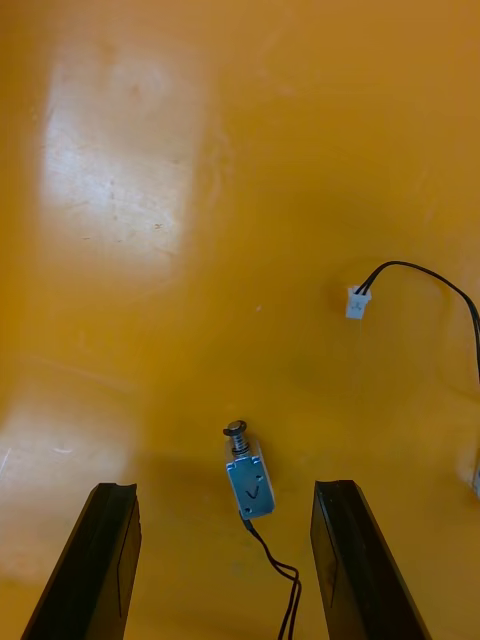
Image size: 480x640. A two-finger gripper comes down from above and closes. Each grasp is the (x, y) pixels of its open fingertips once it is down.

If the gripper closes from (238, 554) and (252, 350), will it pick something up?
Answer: Yes

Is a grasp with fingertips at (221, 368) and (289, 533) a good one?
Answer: Yes

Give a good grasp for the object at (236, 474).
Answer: [[194, 473], [298, 444]]

